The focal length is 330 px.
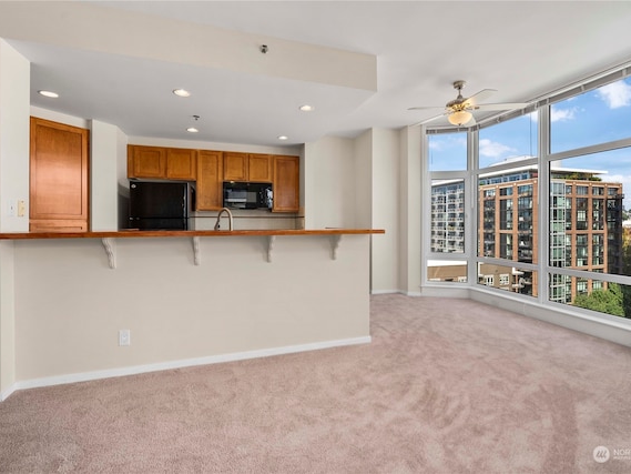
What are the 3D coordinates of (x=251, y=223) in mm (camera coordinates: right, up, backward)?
(-1088, 227, -5592)

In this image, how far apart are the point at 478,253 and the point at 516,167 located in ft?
4.53

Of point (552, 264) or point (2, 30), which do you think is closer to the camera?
point (2, 30)

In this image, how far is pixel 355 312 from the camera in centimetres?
311

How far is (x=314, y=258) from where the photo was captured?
2.98 meters

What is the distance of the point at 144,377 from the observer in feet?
7.95

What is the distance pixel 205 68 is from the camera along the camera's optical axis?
2.59 meters

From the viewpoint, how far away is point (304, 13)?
2445 mm

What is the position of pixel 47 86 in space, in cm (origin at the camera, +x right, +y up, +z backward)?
(-237, 133, -294)

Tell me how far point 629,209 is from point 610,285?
805 millimetres

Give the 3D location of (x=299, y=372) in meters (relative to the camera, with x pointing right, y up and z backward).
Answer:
(-0.12, -1.03, -2.50)

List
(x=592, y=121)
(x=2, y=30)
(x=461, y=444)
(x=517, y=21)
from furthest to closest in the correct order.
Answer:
(x=592, y=121) > (x=517, y=21) > (x=2, y=30) > (x=461, y=444)

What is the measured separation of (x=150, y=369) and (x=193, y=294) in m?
0.63

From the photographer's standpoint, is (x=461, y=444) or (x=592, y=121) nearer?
(x=461, y=444)

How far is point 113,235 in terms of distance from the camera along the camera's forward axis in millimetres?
2284

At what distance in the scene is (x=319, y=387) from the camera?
7.41ft

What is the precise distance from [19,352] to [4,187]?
3.67ft

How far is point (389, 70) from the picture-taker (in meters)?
3.33

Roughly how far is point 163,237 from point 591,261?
432 centimetres

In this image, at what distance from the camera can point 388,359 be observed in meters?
2.75

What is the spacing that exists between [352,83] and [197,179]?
298cm

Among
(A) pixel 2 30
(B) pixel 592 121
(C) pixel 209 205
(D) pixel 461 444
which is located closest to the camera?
(D) pixel 461 444

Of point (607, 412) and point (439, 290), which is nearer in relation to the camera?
point (607, 412)
